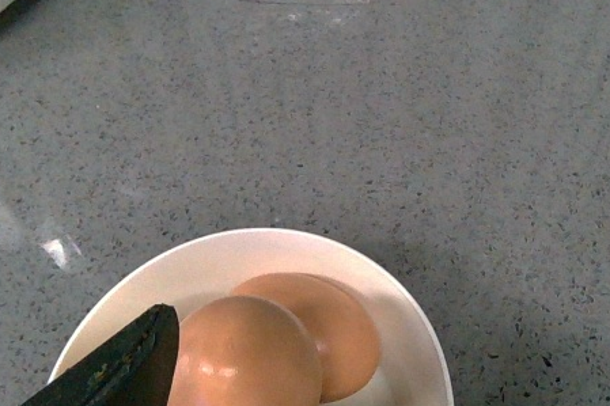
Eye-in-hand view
Prompt: I need the bowl at (421,345) at the top egg at (243,379). Do I move it left or right in the picture?
Response: left

Prompt: Is 0.9 in forward too far, in the sense that the gripper's fingertips would go past the top egg at (243,379)?
Response: yes

Prompt: Moving forward 3 in, would the gripper's fingertips go farther than the bowl at (421,345)?
Response: yes

